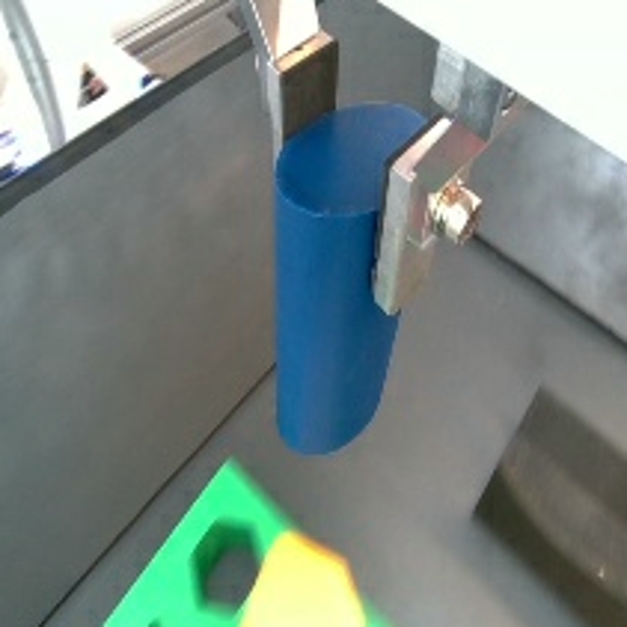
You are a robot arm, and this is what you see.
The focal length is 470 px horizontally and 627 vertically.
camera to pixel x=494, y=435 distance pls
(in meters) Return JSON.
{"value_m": 0.436}
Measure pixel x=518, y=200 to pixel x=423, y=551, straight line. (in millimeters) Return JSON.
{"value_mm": 320}
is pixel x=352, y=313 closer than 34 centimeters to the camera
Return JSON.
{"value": true}
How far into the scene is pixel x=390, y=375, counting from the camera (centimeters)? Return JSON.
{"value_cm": 47.0}
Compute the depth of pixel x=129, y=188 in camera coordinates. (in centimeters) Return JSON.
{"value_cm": 39.5}
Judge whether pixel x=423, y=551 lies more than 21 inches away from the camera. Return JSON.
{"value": false}
